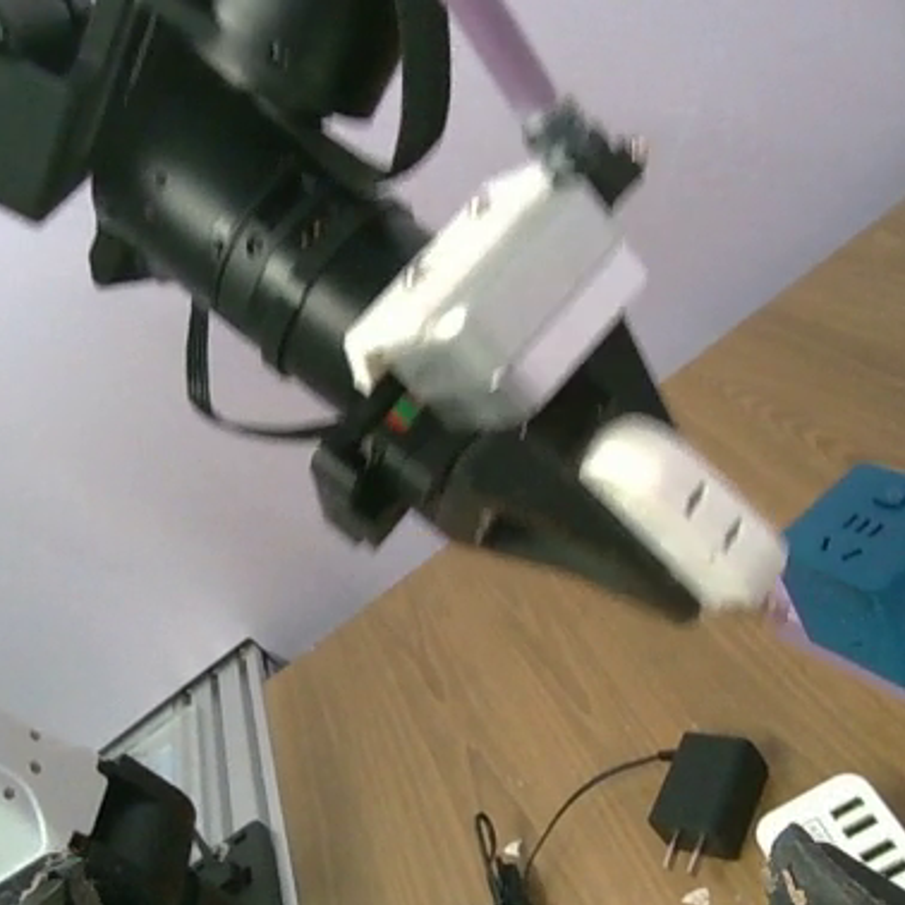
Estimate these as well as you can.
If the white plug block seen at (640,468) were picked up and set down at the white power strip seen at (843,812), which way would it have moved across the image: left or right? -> right
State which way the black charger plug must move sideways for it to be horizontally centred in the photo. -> left
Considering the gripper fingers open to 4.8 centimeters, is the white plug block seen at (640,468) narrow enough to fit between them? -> yes
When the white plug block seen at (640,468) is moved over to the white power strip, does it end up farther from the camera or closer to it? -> farther
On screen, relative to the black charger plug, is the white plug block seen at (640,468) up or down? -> up
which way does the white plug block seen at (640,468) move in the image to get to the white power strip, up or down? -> down
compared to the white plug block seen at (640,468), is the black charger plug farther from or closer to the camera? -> farther
